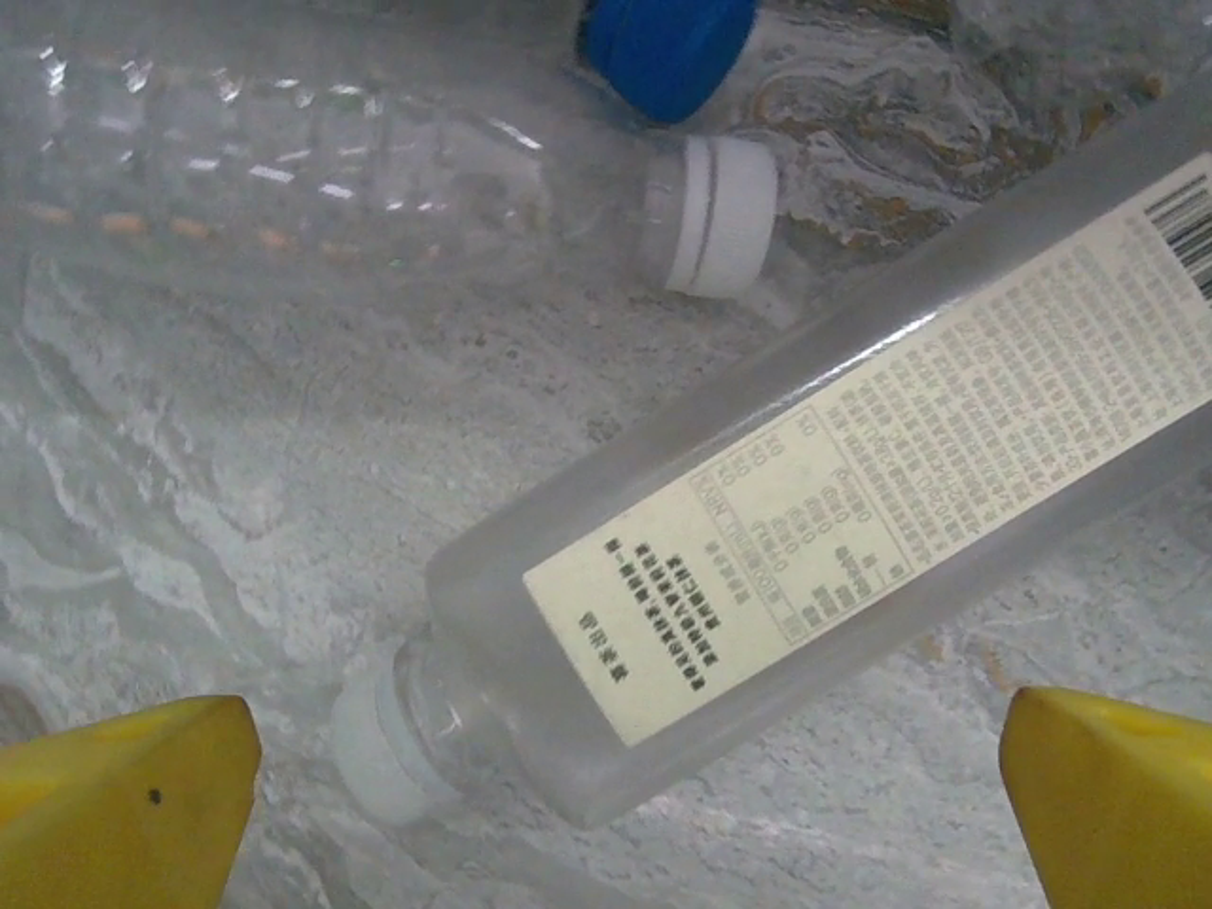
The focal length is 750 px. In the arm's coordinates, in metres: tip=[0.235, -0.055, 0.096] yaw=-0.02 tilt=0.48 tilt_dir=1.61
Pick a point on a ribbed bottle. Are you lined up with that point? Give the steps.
Ribbed bottle: at (341, 171)
Where the gripper would land: (630, 681)
Offset right in the picture ≈ -0.052 m
Offset up in the picture ≈ 0.087 m
Picture right, in the arm's axes = (cos(yaw), sin(yaw)) = (cos(-0.02), sin(-0.02)) = (1.000, -0.020)
Picture up, in the arm's axes = (-sin(yaw), cos(yaw)) = (0.020, 1.000)
Move = offset right × picture right + offset up × picture up = -0.052 × (1.000, -0.020) + 0.087 × (0.020, 1.000) = (-0.050, 0.088) m
New position = tip + move = (0.235, -0.055) + (-0.050, 0.088) = (0.185, 0.033) m
Distance to move = √((-0.050)² + 0.088²) = 0.101 m
Lined up (within 0.02 m)? 0.101 ≥ 0.02, so no
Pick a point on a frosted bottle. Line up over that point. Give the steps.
Frosted bottle: at (815, 550)
Where the gripper would land: (630, 681)
Offset right in the picture ≈ 0.030 m
Offset up in the picture ≈ 0.021 m
Picture right, in the arm's axes = (cos(yaw), sin(yaw)) = (cos(-0.02), sin(-0.02)) = (1.000, -0.020)
Picture up, in the arm's axes = (-sin(yaw), cos(yaw)) = (0.020, 1.000)
Move = offset right × picture right + offset up × picture up = 0.030 × (1.000, -0.020) + 0.021 × (0.020, 1.000) = (0.030, 0.020) m
New position = tip + move = (0.235, -0.055) + (0.030, 0.020) = (0.265, -0.035) m
Distance to move = √(0.030² + 0.020²) = 0.036 m
Lined up before the move (within 0.02 m)? 0.036 ≥ 0.02, so no
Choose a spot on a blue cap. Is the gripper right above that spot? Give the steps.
Blue cap: at (663, 48)
Where the gripper would land: (630, 681)
Offset right in the picture ≈ 0.007 m
Offset up in the picture ≈ 0.112 m
Picture right, in the arm's axes = (cos(yaw), sin(yaw)) = (cos(-0.02), sin(-0.02)) = (1.000, -0.020)
Picture up, in the arm's axes = (-sin(yaw), cos(yaw)) = (0.020, 1.000)
Move = offset right × picture right + offset up × picture up = 0.007 × (1.000, -0.020) + 0.112 × (0.020, 1.000) = (0.009, 0.112) m
New position = tip + move = (0.235, -0.055) + (0.009, 0.112) = (0.244, 0.057) m
Distance to move = √(0.009² + 0.112²) = 0.112 m
Lined up (within 0.02 m)? 0.112 ≥ 0.02, so no
